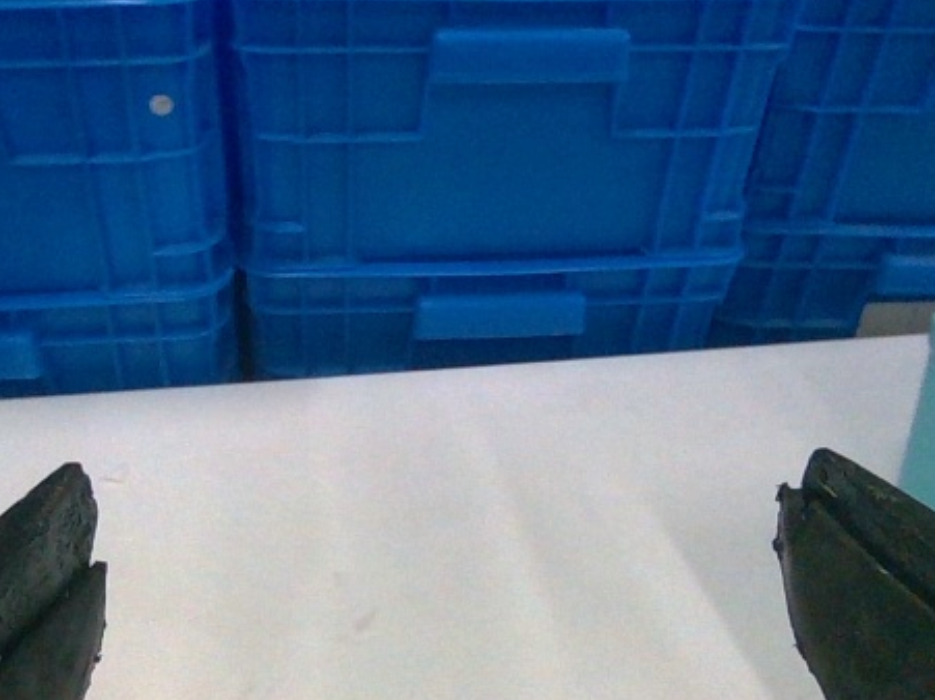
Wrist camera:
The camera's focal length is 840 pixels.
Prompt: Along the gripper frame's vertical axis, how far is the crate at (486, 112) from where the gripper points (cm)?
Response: 7.0 cm down.

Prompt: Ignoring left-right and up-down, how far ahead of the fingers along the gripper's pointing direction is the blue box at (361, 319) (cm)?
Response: Approximately 36.4 cm.

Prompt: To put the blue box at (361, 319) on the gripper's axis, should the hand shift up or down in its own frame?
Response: Down.

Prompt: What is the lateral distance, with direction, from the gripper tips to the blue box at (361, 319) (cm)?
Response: 1.1 cm left.

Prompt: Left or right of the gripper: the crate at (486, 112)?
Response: Right.

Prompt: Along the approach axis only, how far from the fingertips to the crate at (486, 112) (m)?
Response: Approximately 0.372 m.

